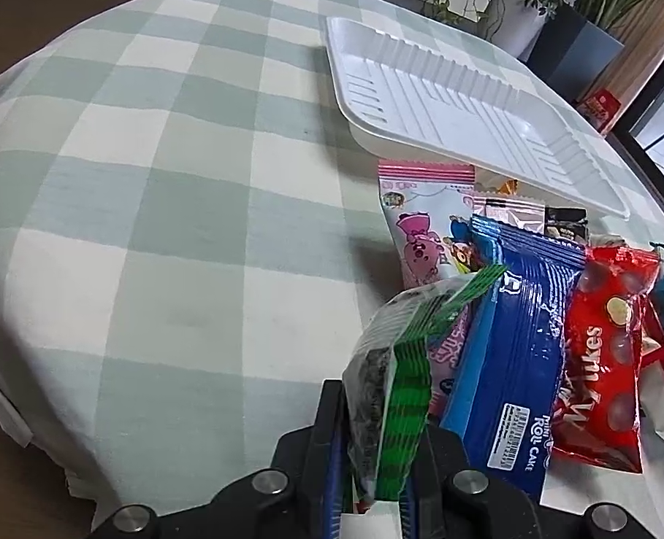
Q1. How far away from the viewer does the pink cartoon pack sit (inches)? Roughly is fine. Digits only.
A1. 8

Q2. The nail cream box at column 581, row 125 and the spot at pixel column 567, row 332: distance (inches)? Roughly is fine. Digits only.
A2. no nail cream box in this image

